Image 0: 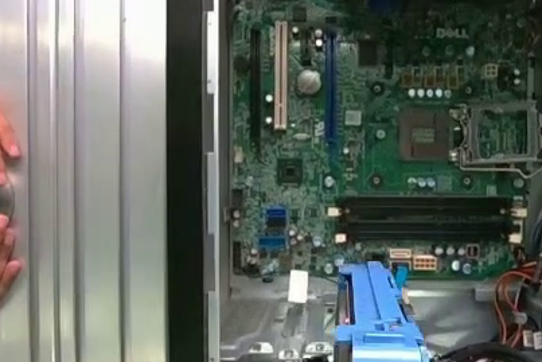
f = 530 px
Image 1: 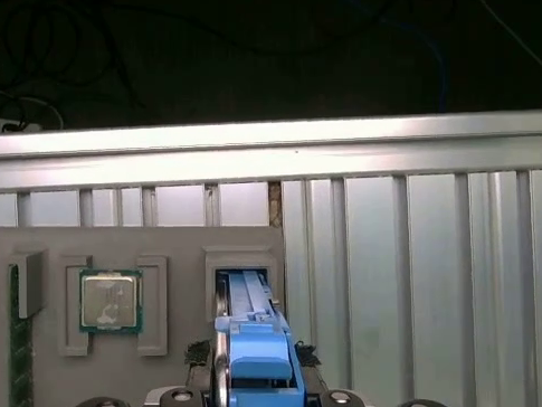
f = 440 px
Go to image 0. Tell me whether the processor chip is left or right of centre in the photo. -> right
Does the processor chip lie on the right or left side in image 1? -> left
